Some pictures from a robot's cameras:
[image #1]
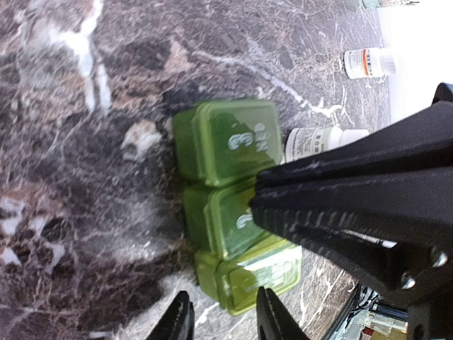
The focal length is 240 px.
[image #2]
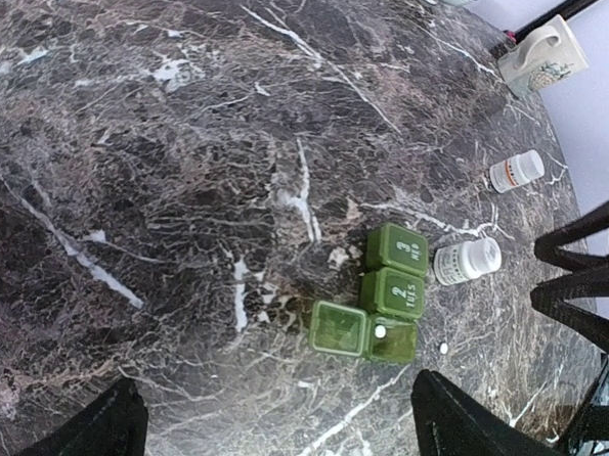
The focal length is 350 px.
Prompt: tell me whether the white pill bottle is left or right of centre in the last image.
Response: Right

